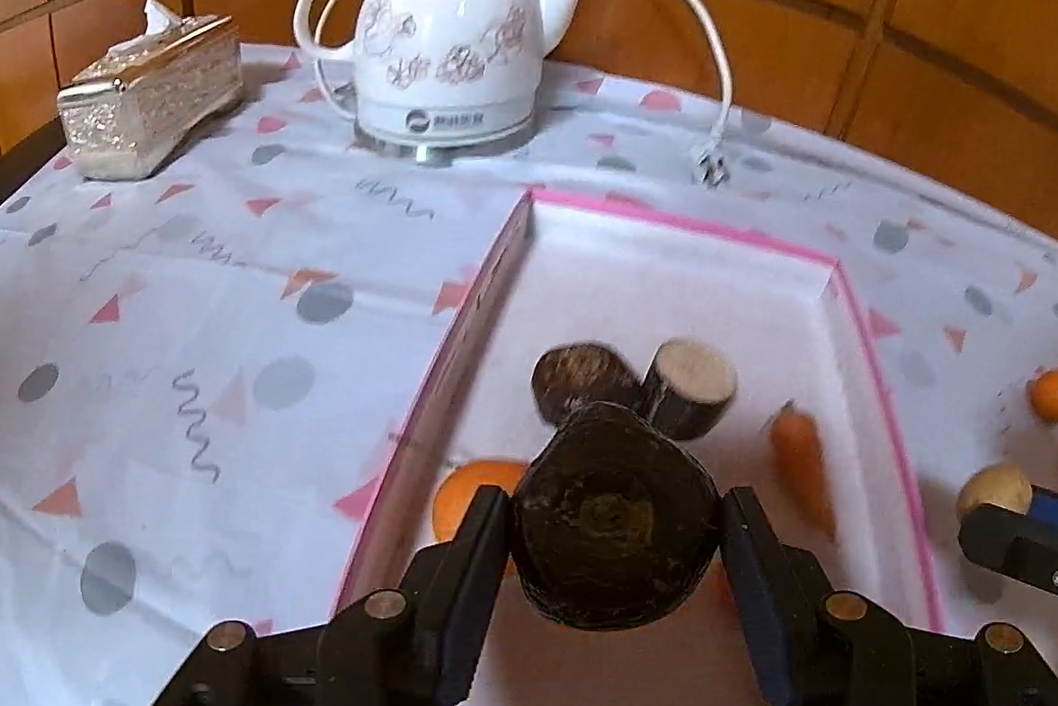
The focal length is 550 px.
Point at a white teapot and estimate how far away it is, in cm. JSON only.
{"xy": [455, 35], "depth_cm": 31.6}
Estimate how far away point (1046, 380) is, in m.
0.30
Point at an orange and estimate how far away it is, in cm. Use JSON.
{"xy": [1054, 397], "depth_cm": 28.9}
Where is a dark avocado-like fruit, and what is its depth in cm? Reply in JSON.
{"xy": [615, 510], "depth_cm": 10.9}
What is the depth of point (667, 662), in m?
0.16
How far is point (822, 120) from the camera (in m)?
0.49
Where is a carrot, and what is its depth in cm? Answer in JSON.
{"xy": [795, 437], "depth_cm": 21.6}
